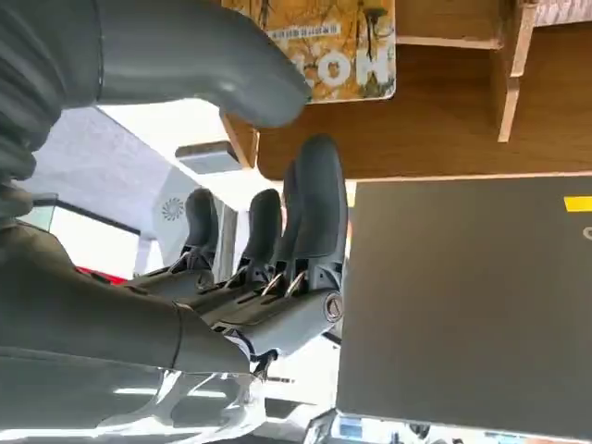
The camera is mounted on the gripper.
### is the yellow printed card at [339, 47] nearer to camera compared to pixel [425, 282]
Yes.

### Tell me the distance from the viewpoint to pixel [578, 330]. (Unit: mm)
About 222 millimeters.

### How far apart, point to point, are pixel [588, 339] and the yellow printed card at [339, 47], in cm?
About 21.6 centimeters.

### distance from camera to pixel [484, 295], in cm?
About 24.8 centimeters.

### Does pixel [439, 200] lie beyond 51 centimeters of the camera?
No.

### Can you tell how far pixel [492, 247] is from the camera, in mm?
About 265 millimeters.

